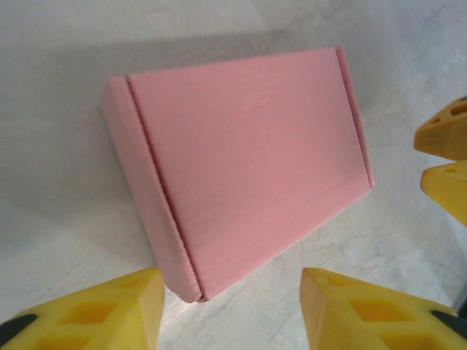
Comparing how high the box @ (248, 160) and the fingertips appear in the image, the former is higher.
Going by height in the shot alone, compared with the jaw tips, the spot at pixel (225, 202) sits higher.
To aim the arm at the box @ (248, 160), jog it 0.9 centimeters right and 1.7 centimeters up.
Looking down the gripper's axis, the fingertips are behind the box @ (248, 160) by 6.1 centimeters.
